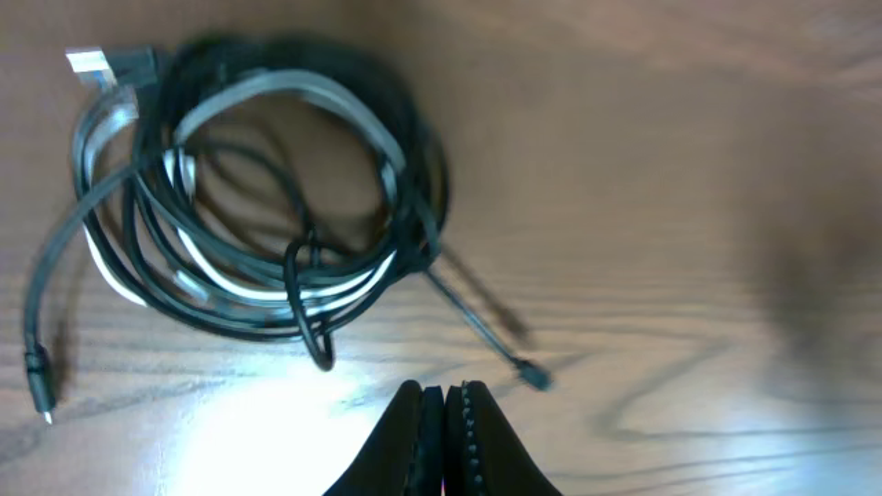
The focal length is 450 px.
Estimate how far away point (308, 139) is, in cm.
21.3
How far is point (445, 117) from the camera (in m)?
0.234
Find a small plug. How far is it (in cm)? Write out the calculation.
Location: (37, 367)
Endpoints: (35, 351), (45, 419)
Apparent span = sqrt((45 - 35)^2 + (419 - 351)^2) = 69 px
Physical span ≈ 2.9 cm
Distance = focal length * physical span / apparent span = 450 * 2.9 / 69 = 18.9 cm
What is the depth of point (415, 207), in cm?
21.5
